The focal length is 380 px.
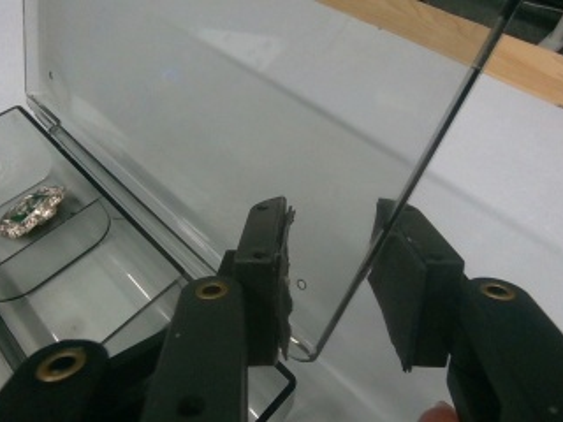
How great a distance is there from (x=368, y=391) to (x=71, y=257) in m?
0.15

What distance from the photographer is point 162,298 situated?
172 mm

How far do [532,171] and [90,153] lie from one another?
0.745 ft

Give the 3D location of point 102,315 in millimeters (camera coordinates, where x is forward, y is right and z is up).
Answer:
(168, -77, -46)

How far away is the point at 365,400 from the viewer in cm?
14.6

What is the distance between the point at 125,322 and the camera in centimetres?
16.5

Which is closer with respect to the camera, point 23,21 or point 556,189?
point 556,189

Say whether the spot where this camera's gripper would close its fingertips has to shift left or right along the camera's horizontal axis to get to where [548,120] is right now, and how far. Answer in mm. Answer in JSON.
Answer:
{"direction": "right", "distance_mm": 154}

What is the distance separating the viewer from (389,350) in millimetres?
156

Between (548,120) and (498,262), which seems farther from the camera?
(548,120)

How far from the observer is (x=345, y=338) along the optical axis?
160 millimetres

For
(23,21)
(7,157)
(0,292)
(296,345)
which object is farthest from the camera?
(23,21)

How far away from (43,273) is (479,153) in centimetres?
23.7

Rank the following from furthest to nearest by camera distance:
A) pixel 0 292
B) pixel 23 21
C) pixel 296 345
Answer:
pixel 23 21
pixel 0 292
pixel 296 345

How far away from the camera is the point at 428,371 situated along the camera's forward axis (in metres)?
0.15

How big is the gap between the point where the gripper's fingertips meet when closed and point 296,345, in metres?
0.04

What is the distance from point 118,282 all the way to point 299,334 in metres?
0.10

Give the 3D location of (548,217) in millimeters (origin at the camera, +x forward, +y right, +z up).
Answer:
(191, 137, -3)

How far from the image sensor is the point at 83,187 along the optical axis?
200 millimetres

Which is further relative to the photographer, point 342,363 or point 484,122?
point 484,122

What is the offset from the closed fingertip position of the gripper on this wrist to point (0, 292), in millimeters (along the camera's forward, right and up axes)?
(63, -139, -30)

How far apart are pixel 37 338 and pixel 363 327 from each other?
0.14 metres

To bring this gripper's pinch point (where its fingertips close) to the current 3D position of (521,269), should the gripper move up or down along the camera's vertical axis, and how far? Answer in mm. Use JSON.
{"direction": "down", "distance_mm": 21}

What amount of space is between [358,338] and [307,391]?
30mm

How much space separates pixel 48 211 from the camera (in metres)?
0.18

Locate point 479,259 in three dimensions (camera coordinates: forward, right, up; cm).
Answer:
(17.9, 9.4, -2.3)

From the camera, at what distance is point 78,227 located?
194 millimetres
